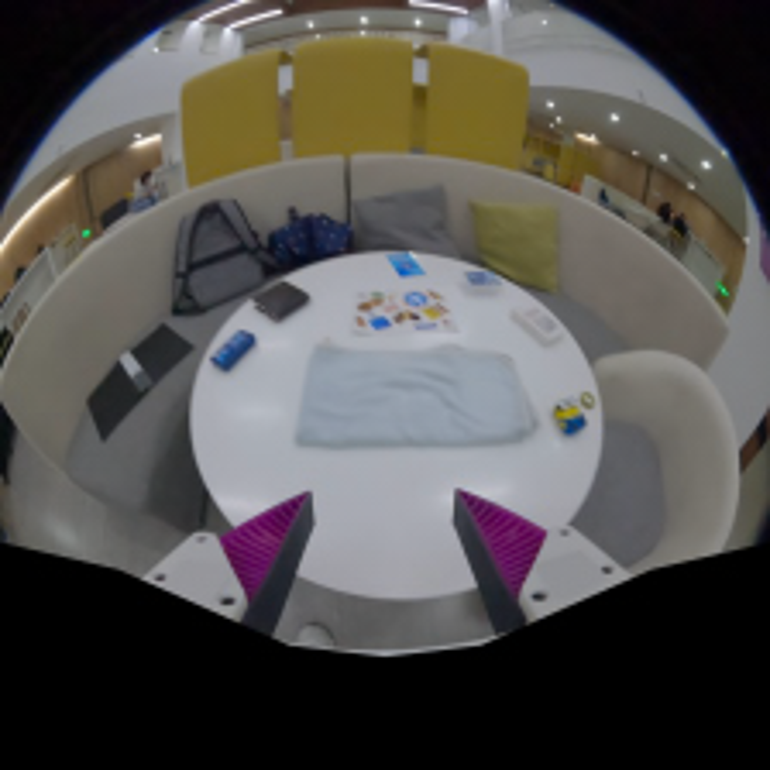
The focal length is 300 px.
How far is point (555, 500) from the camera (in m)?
0.378
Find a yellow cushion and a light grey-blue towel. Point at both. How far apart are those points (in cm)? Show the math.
Yellow cushion: pixel (520, 242), depth ≈ 110.8 cm
Light grey-blue towel: pixel (438, 397), depth ≈ 47.8 cm
Gap across the image ≈ 81.1 cm
Depth gap = 110.8 − 47.8 = 63.0 cm
Straight-line distance = √(gap across the image² + depth gap²) = √(81.1² + 63.0²) = 102.7 cm
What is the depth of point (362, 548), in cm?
34.2
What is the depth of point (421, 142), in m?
1.131
